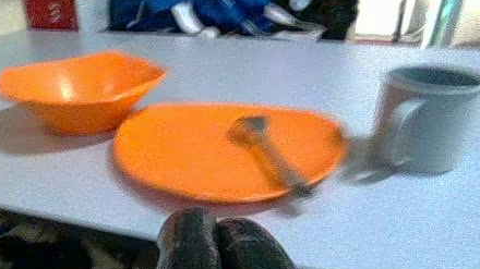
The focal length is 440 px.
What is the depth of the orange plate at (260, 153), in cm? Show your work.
Physical span ≈ 21.0 cm
Endpoints: (115, 153), (345, 153)
Span in the image = 345 − 115 = 230 px
Distance = focal length × physical span / span in the image = 440 × 21.0 / 230 = 40.2 cm
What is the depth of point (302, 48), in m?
0.808
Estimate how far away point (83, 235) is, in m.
0.349
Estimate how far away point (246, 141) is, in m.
0.444
